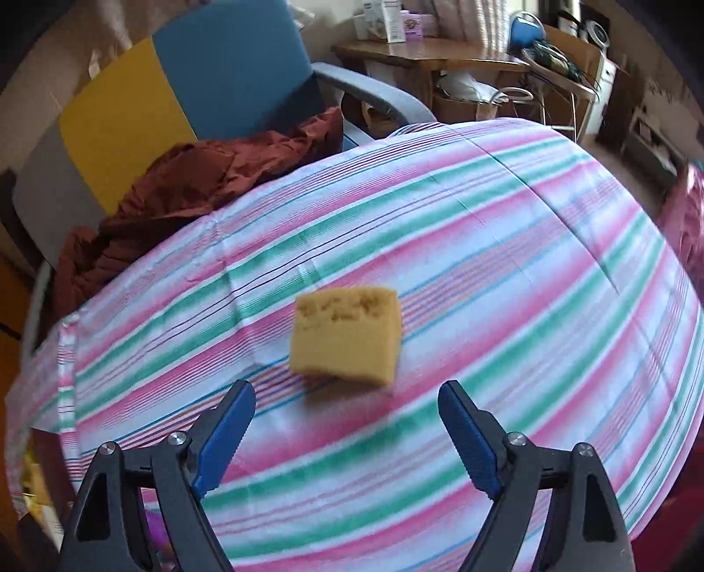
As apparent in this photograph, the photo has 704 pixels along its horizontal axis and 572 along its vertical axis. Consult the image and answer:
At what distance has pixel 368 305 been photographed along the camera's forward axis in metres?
0.169

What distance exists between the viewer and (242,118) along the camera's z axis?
1.845 feet

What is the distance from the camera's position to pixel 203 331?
0.684ft

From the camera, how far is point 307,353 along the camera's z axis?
16.4cm

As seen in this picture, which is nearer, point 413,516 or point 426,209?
point 413,516

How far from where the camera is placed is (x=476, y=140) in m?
0.271

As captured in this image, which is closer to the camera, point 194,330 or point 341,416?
point 341,416

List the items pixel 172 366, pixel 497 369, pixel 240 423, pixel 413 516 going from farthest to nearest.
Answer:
pixel 172 366 > pixel 497 369 > pixel 413 516 > pixel 240 423

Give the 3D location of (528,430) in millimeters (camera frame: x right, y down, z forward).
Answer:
(121, 82, 138)

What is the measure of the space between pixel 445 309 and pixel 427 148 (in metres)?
0.208

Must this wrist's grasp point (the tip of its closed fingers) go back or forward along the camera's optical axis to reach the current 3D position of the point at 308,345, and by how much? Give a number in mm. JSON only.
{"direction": "forward", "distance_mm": 37}

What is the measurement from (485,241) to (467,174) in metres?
0.094

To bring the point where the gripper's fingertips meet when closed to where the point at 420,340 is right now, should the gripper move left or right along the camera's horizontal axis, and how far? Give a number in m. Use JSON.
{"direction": "right", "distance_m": 0.049}

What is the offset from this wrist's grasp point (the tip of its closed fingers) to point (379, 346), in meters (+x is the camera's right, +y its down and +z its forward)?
(0.018, -0.013, 0.031)

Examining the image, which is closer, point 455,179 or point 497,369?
point 497,369

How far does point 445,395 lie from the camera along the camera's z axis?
0.105m

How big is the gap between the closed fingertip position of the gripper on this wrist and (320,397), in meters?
0.054

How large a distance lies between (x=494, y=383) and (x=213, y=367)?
0.680 ft

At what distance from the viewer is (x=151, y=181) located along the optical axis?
0.325 metres

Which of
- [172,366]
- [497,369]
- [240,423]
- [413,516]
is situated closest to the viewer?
[240,423]

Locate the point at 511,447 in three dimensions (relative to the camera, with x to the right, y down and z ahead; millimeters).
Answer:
(52, 44, 65)

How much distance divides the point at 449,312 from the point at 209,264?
8.64 inches

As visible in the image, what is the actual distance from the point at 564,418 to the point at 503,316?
0.091 m

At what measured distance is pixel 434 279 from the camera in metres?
0.195

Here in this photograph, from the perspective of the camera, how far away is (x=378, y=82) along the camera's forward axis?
0.421 meters

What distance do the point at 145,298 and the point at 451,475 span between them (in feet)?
1.069

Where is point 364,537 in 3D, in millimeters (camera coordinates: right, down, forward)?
(12, 147, 127)
